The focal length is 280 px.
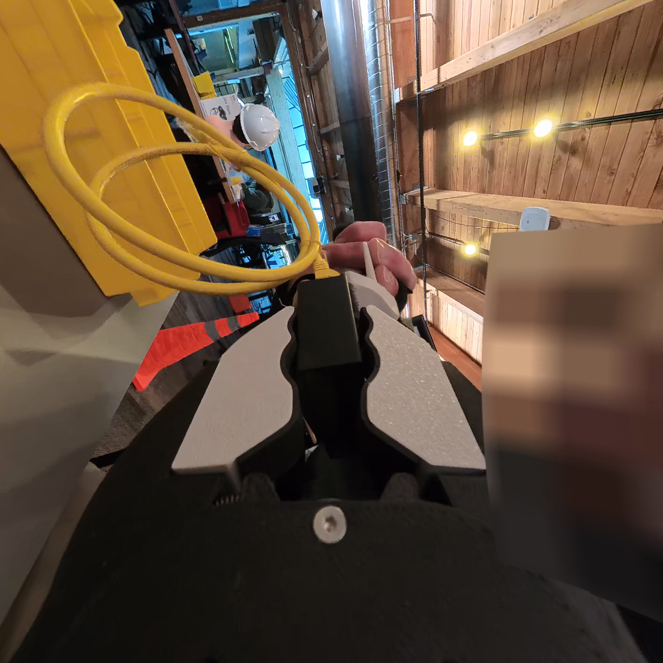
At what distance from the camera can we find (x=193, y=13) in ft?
15.327

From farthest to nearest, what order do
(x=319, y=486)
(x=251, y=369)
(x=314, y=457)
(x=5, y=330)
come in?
(x=314, y=457), (x=319, y=486), (x=5, y=330), (x=251, y=369)

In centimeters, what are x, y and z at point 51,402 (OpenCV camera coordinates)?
(-20.1, 5.1, 19.9)

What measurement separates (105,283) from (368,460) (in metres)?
0.336

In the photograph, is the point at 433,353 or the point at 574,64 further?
the point at 574,64

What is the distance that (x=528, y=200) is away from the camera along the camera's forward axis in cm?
268.1

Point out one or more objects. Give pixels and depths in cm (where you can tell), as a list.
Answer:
- yellow ethernet cord [143, 229]
- orange traffic cone [179, 344]: 145.3 cm
- switch [324, 323]: 11.3 cm
- white table [54, 358]: 21.3 cm
- white hard hat [260, 125]: 152.7 cm
- yellow bin [89, 107]

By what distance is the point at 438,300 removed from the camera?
4.589 meters

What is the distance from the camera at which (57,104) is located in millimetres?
97

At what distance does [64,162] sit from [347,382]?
118 mm

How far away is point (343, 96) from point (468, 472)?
481.1 centimetres

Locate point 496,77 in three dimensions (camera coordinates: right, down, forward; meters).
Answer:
(1.585, -2.443, 2.679)

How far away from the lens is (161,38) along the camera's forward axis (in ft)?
14.079

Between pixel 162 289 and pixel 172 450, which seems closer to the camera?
pixel 172 450

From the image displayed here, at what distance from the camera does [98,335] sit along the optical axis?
0.269 metres

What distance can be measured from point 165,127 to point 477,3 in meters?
3.947

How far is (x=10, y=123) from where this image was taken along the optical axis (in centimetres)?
22.1

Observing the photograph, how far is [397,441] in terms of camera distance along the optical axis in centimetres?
6.7
